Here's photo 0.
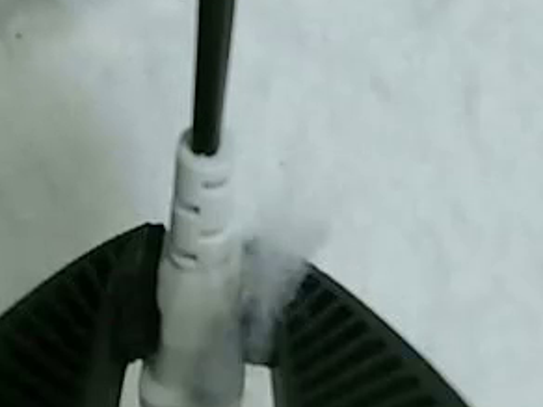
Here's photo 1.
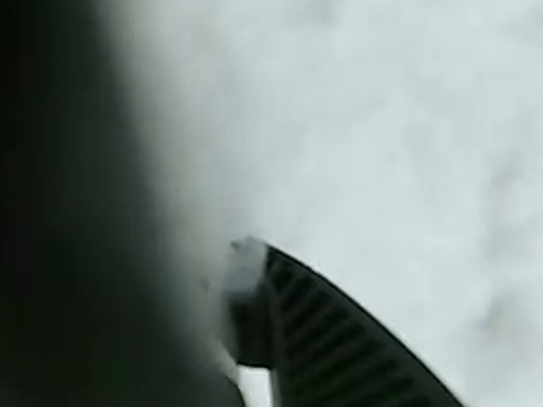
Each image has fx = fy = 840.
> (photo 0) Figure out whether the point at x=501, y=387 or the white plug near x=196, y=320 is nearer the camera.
the white plug near x=196, y=320
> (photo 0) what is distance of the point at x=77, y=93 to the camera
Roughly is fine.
approx. 17 cm
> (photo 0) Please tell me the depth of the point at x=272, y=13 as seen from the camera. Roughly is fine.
approx. 17 cm
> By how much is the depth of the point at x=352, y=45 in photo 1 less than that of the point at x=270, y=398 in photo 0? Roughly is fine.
3 cm
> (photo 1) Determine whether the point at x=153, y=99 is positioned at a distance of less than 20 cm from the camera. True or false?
true
